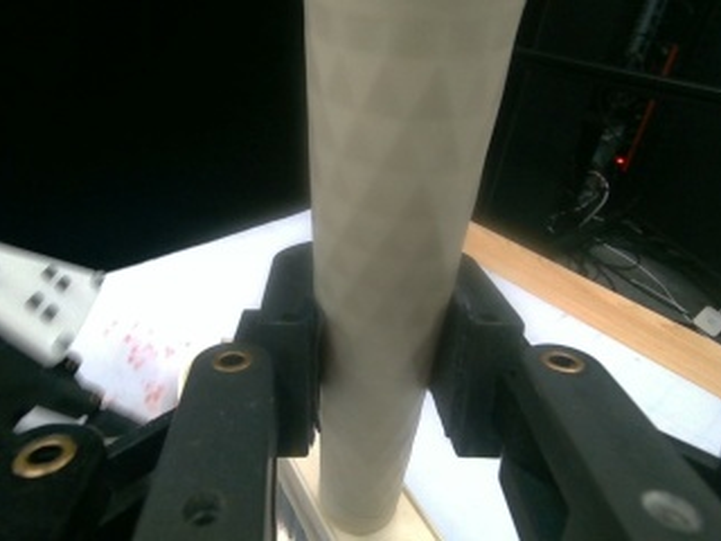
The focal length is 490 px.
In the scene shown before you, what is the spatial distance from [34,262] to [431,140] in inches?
7.57

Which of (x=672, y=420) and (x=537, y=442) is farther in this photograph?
(x=672, y=420)

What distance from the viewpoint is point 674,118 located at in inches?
62.34

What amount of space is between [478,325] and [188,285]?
1.251 ft

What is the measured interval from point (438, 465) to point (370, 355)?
23.5 cm

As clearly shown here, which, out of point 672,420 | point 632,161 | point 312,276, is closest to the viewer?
point 312,276

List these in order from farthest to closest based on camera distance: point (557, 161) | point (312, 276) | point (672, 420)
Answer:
point (557, 161) > point (672, 420) > point (312, 276)

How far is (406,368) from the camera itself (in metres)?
0.087

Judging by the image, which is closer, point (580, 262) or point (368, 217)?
point (368, 217)

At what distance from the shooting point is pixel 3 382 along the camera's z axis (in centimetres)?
18.2

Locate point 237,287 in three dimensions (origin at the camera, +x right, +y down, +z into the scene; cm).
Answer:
(-10.7, 1.5, 42.0)

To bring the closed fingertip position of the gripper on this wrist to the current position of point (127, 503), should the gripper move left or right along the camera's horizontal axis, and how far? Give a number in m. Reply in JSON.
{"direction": "left", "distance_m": 0.032}

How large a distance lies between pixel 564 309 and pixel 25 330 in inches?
16.59

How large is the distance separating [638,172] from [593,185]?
6.01 inches

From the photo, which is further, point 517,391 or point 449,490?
point 449,490

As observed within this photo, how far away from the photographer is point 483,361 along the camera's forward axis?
3.09 inches

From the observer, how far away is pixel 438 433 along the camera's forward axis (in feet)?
1.022

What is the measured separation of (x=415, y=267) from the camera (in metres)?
0.073

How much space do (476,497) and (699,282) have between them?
168.2cm

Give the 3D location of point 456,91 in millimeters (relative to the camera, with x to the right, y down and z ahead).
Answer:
(11, -21, 58)

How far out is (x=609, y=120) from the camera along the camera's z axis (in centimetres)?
169.9

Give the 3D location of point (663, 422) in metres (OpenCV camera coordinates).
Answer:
(0.200, 0.101, 0.334)

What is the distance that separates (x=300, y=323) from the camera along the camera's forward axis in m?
0.076

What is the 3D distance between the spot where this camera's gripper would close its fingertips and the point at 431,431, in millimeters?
225

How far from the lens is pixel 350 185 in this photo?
66mm

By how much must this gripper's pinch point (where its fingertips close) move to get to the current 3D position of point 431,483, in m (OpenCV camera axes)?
(0.038, 0.115, 0.169)

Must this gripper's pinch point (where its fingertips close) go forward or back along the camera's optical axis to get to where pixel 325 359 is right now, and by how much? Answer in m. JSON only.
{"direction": "back", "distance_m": 0.022}
